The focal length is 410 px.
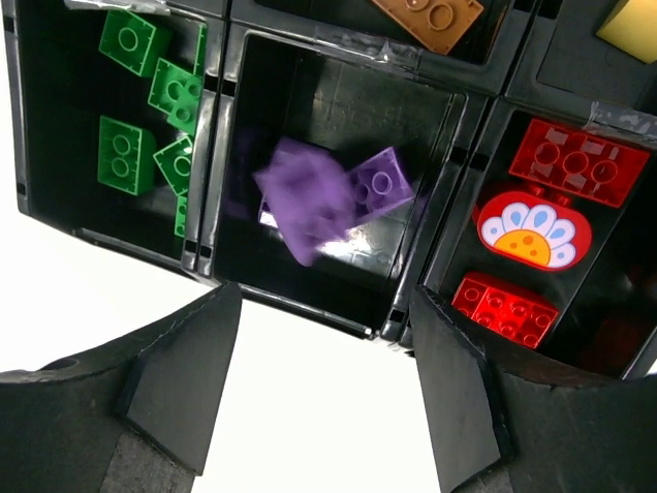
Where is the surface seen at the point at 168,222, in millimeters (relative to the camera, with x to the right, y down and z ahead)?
(-122, -18, 311)

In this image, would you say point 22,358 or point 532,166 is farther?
point 22,358

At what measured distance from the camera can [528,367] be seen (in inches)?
2.92

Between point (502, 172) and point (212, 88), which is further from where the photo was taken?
point (502, 172)

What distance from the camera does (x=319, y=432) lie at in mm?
362

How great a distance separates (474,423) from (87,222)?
11.60 inches

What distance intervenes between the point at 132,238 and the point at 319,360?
0.170 m

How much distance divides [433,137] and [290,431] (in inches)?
11.14

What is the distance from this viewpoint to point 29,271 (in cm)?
36.9

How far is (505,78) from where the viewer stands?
0.156 m

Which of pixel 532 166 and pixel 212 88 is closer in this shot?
pixel 212 88

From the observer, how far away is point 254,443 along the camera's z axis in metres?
0.387

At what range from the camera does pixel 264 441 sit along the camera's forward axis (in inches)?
15.06

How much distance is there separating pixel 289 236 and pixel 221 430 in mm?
239

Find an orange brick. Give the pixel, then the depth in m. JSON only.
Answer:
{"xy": [428, 17], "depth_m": 0.211}

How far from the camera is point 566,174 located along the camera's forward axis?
0.219 meters

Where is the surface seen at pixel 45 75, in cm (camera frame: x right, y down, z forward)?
(-15.8, -9.5, 22.6)

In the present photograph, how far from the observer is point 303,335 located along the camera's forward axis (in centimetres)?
32.6

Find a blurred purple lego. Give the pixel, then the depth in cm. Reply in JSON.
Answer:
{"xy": [304, 195], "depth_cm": 25.7}
